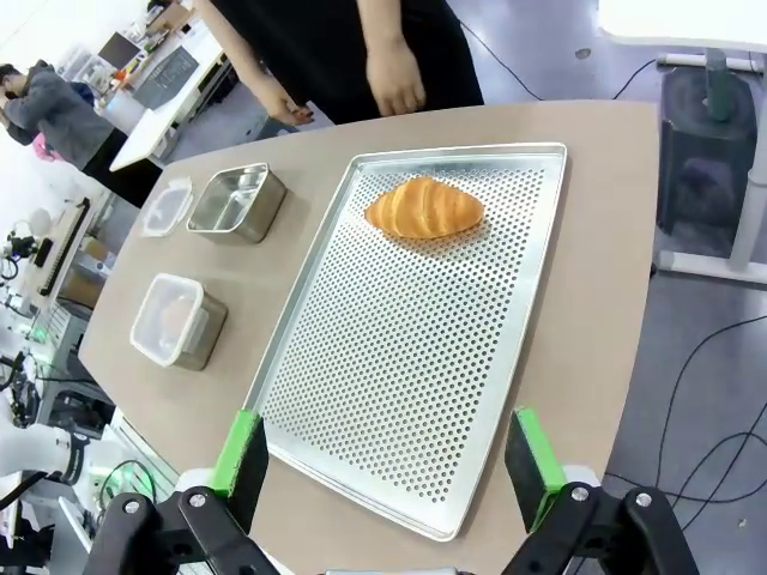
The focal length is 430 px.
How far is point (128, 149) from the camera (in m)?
1.552
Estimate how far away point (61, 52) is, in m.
2.777
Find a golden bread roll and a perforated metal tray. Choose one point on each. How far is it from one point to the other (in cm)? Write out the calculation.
Golden bread roll: pixel (424, 206), depth: about 44.1 cm
Perforated metal tray: pixel (396, 385), depth: about 42.2 cm
Offset across the image: about 18.3 cm
Depth offset = 44.1 - 42.2 = 1.9 cm
Total distance = sqrt(offset across the image^2 + depth offset^2) = sqrt(18.3^2 + 1.9^2) = 18.4 cm
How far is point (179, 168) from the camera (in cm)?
102.6
